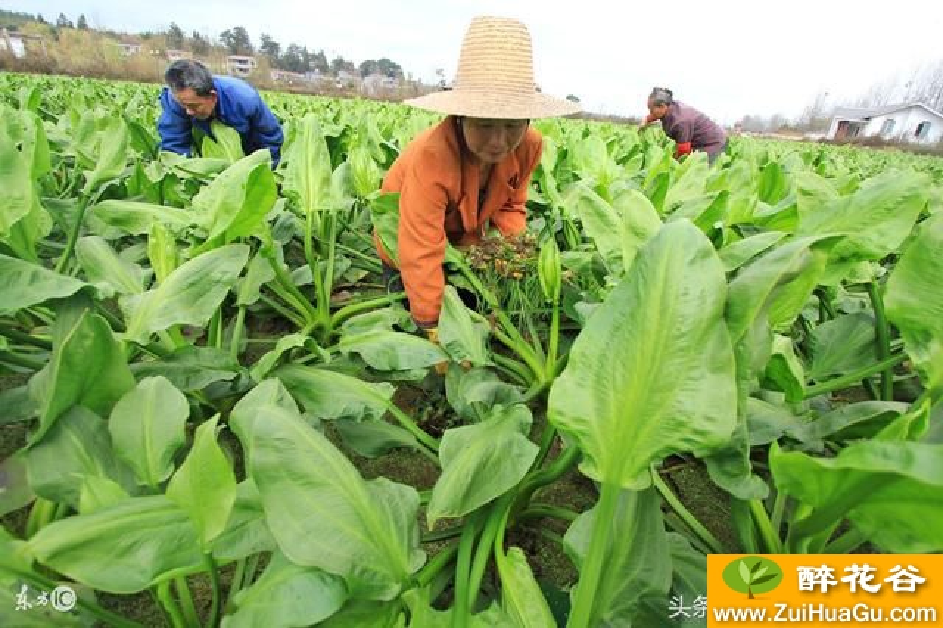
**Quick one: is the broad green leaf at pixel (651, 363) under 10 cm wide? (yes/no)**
No.

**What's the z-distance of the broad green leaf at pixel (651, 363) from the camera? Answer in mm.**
Measured from the camera, the broad green leaf at pixel (651, 363) is 728 mm away.

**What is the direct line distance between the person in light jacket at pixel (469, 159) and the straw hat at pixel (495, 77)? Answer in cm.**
As the crow flies, the person in light jacket at pixel (469, 159) to the straw hat at pixel (495, 77) is 27 cm.

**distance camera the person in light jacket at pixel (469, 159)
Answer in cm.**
The depth of the person in light jacket at pixel (469, 159) is 151 cm.

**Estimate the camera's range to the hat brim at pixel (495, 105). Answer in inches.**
Relative to the camera, the hat brim at pixel (495, 105) sits at a depth of 49 in.

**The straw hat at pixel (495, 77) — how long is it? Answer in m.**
In real life, the straw hat at pixel (495, 77) is about 0.36 m long.

